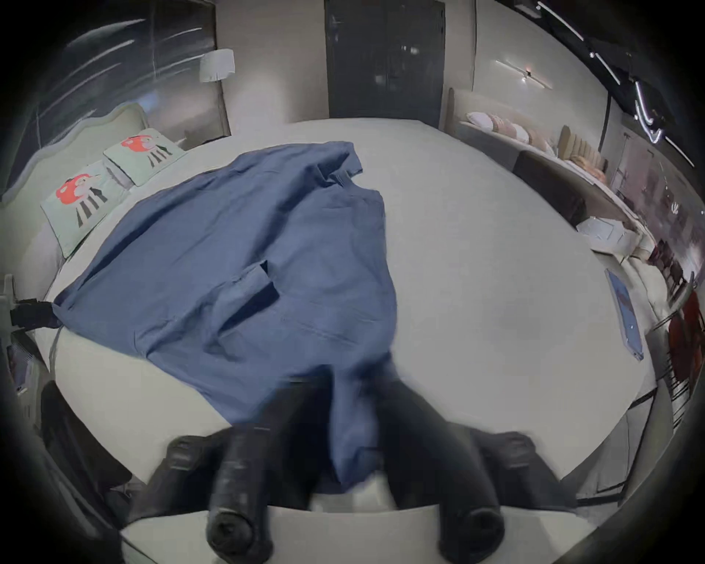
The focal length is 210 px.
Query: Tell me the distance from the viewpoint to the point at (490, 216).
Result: About 24.3 cm
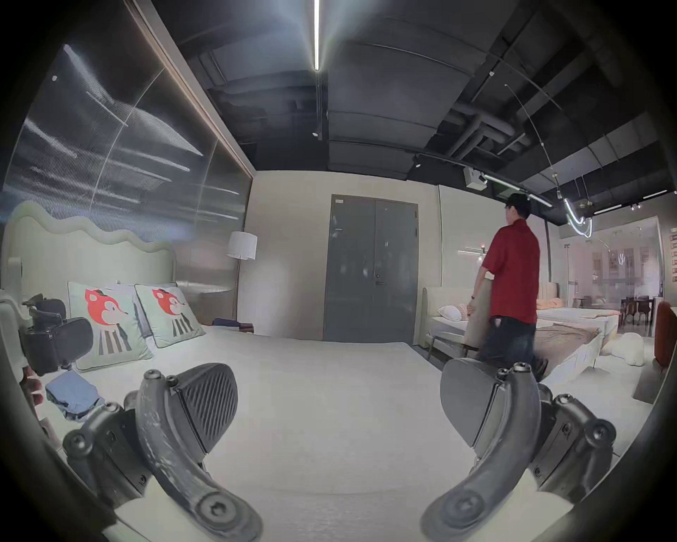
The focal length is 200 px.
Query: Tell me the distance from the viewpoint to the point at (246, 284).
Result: About 288.9 cm
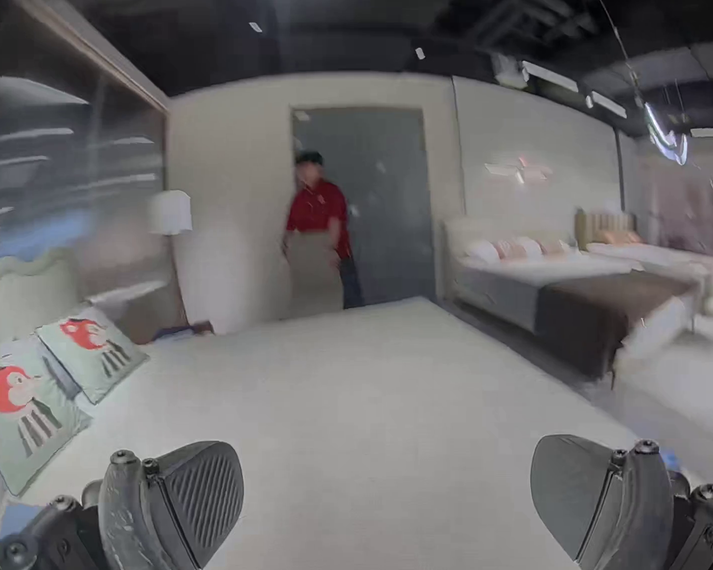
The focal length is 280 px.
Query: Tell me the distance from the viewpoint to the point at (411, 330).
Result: About 107.3 cm
